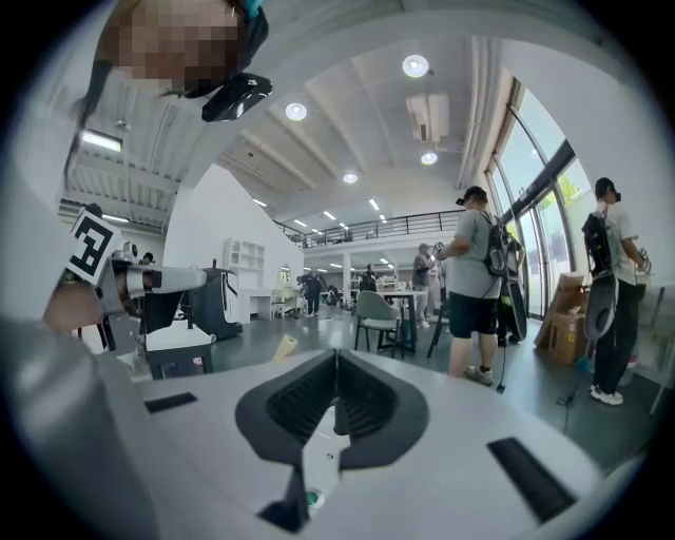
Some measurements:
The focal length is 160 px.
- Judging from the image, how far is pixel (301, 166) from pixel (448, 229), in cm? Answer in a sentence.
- A straight line from pixel (301, 166) to pixel (448, 229) would be 696.6 cm long.
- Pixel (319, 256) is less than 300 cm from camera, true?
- no
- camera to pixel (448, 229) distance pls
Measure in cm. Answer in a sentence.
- Pixel (448, 229) appears at a camera distance of 550.5 cm.
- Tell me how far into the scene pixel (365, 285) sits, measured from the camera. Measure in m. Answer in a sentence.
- Pixel (365, 285) lies at roughly 4.568 m from the camera.
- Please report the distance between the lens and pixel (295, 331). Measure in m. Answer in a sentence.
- The camera is separated from pixel (295, 331) by 2.824 m.
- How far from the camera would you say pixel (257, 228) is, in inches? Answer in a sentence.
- From where the picture was taken, pixel (257, 228) is about 155.1 in away.
